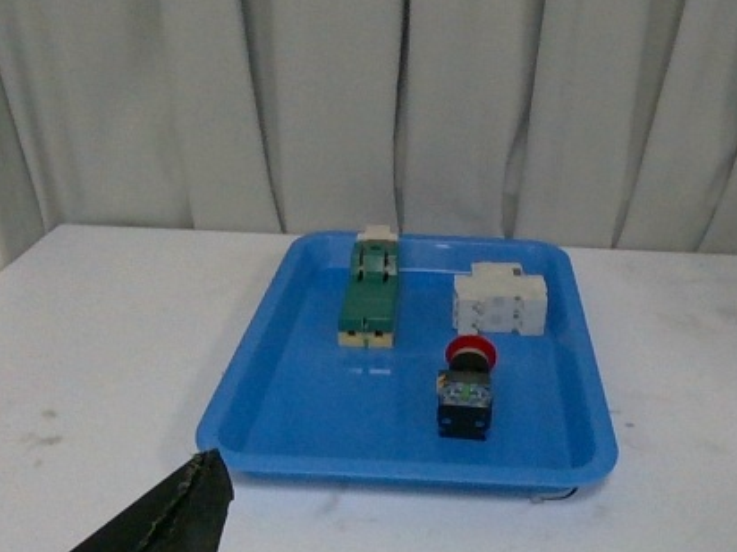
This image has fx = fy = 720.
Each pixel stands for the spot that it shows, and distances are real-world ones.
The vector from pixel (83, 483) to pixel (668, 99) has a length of 0.558 m.
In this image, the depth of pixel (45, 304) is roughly 0.658 m.
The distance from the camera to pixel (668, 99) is 0.625 m.
